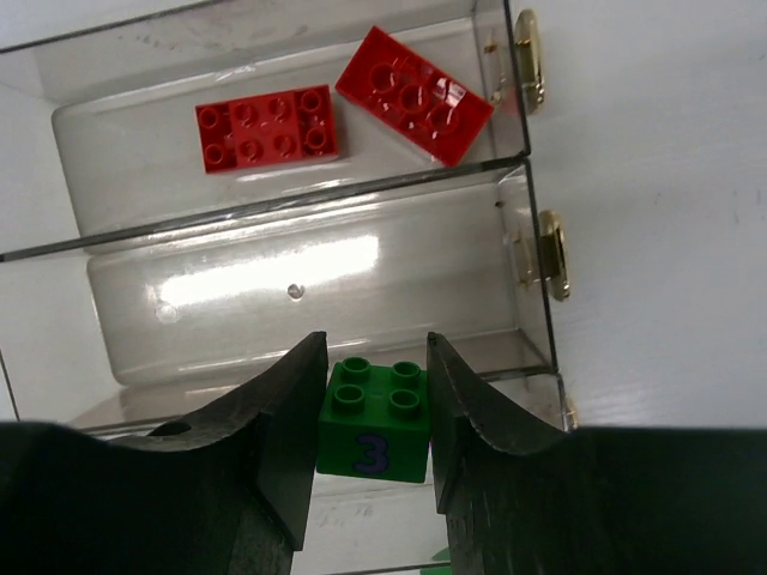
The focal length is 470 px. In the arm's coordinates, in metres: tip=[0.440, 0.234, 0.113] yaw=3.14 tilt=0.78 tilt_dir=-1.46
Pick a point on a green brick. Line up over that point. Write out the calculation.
Green brick: pixel (374, 416)
Spot straight below the gripper: (403, 303)
Offset right in the picture ≈ 0.003 m
Offset up in the picture ≈ -0.015 m
Picture right, in the arm's axes = (cos(yaw), sin(yaw)) = (cos(3.14), sin(3.14)) = (-1.000, 0.002)
Picture up, in the arm's axes = (-sin(yaw), cos(yaw)) = (-0.002, -1.000)
Move = offset right × picture right + offset up × picture up = 0.003 × (-1.000, 0.002) + (-0.015) × (-0.002, -1.000) = (-0.003, 0.015) m
Target = tip + move = (0.440, 0.234) + (-0.003, 0.015) = (0.437, 0.249) m
Distance to move = √((-0.003)² + 0.015²) = 0.015 m
Lined up already (within 0.02 m)? 0.015 < 0.02, so yes
